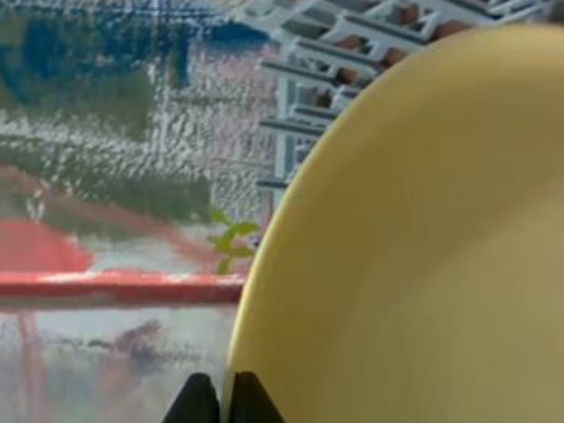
[request] What's the depth to the point at x=126, y=231? Answer in centimetres.
[reply] 47.2 centimeters
[request] Could you work out the distance between the point at x=22, y=204 and the point at x=29, y=25? Answer in centimetres.
[reply] 16.8 centimeters
[request] Camera distance of the point at x=237, y=186? Answer in centimetres.
[reply] 54.5 centimeters
[request] As seen in the photo, which lies farther from the camera: the point at x=380, y=48 or the point at x=299, y=301?
[reply] the point at x=380, y=48
[request] What's the z-distance of the point at x=134, y=116 from the camera? Answer in centimetres.
[reply] 47.4 centimeters
[request] I want to know how far the point at x=22, y=204 is from the camera. Answer in centimetres.
[reply] 41.4 centimeters
[request] Estimate the camera's range to the point at x=29, y=25. Answer in centimetres.
[reply] 41.4 centimeters
